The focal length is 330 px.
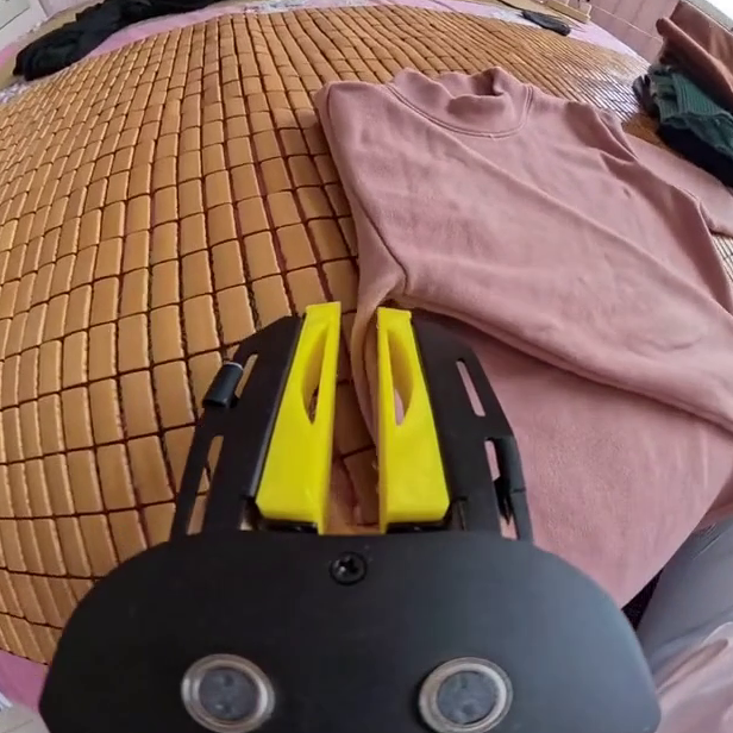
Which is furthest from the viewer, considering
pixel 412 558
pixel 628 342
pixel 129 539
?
pixel 628 342

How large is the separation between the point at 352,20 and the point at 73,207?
56.9 centimetres

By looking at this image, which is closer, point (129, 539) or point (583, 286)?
point (129, 539)

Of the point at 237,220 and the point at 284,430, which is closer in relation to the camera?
the point at 284,430

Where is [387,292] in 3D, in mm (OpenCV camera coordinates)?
(12, -43, 190)

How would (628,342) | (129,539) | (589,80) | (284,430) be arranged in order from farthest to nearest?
(589,80) > (628,342) > (129,539) > (284,430)

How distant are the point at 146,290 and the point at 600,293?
35.0 centimetres

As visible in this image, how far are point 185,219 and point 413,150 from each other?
0.198 m

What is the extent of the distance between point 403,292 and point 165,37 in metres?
0.674

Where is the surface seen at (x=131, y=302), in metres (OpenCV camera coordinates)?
(-0.170, -0.040, 0.203)

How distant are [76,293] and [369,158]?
0.257 m

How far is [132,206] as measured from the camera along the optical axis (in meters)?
0.228

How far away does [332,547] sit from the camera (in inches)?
2.17

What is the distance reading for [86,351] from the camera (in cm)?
18.8

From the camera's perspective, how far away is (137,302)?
204 mm

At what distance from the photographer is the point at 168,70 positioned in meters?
0.299

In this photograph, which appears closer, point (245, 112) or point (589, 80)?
point (245, 112)

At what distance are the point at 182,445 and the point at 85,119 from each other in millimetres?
460

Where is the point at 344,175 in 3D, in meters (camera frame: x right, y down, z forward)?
(-0.017, -0.144, 0.226)

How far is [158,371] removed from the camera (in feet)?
0.630

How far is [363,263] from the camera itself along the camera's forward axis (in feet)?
0.665

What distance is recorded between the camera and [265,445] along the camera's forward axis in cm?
7.6

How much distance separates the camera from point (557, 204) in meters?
0.255
